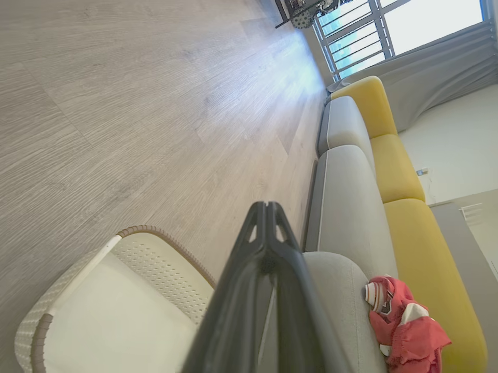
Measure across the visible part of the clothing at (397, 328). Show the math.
Physical size ≈ 12.3 cm
Opposite edges: (376, 337), (428, 316)
Apparent size = √((428 - 376)² + (337 - 316)²) = 56 px
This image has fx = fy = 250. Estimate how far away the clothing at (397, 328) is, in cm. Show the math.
Distance from the camera = focal length × physical size / apparent size = 250 × 12.3 / 56 = 54.9 cm
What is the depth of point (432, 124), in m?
3.152
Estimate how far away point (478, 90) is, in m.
3.284
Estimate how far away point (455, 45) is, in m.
3.013
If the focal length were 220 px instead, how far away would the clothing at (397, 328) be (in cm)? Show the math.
Distance from the camera = focal length × physical size / apparent size = 220 × 12.3 / 56 = 48.3 cm
